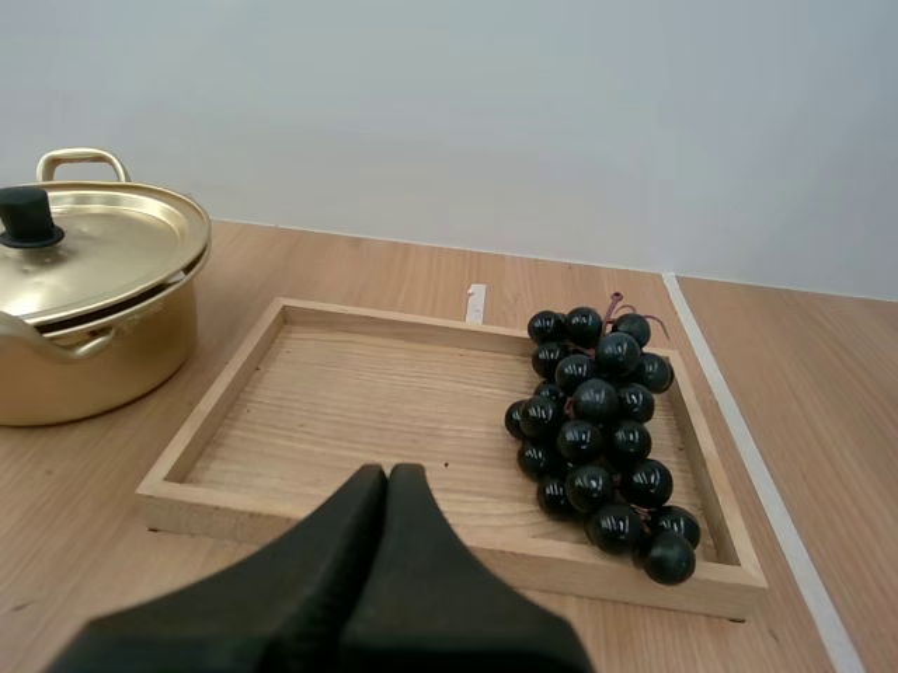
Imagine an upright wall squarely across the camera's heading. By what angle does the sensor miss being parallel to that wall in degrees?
36°

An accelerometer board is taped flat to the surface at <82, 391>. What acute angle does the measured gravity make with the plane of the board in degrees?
14°

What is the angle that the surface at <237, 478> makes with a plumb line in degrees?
89°

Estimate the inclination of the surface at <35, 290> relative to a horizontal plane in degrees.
8°

